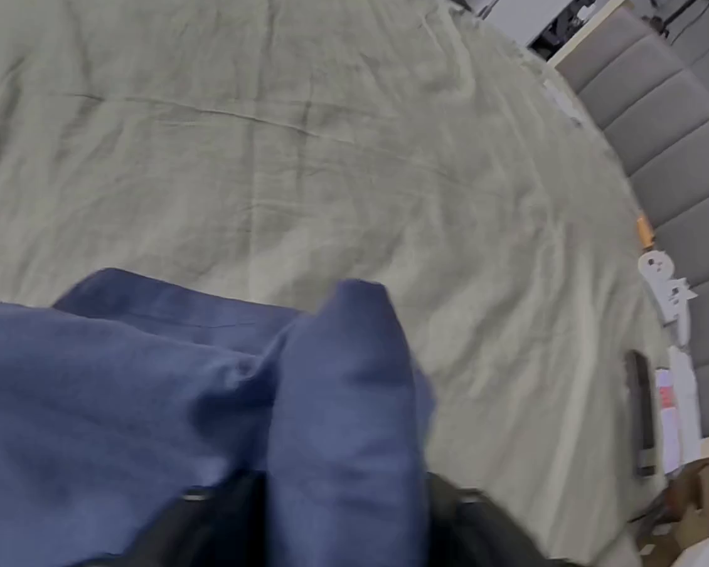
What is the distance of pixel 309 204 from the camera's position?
0.728ft

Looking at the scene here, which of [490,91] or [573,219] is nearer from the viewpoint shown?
[573,219]

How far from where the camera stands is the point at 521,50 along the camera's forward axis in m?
0.799

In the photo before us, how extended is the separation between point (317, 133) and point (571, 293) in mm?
296

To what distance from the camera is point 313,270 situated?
0.203 metres

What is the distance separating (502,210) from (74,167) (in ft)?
1.152

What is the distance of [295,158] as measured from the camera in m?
0.233

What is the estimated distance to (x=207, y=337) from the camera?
0.155 metres

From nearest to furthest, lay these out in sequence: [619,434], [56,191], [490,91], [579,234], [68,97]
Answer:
[56,191], [68,97], [619,434], [579,234], [490,91]

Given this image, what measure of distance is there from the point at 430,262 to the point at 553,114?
59.4 cm

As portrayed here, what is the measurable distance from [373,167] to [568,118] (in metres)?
0.675

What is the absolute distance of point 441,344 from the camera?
224 mm

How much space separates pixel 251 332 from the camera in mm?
165

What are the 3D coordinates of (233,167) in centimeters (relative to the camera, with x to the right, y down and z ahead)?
(-7.4, -7.3, 20.8)

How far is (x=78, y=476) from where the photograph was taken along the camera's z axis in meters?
0.101

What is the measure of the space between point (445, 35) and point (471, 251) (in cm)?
48.5

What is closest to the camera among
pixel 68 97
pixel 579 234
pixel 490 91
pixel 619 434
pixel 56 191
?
pixel 56 191

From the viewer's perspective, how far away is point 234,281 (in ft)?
0.583

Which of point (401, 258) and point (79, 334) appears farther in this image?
point (401, 258)

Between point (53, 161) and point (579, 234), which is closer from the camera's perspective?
point (53, 161)

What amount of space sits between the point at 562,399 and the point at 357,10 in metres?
0.540

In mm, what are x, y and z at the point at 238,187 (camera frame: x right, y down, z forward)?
(-69, -59, 203)

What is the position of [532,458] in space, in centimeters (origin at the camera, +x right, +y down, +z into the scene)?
(13.6, 12.7, 22.6)
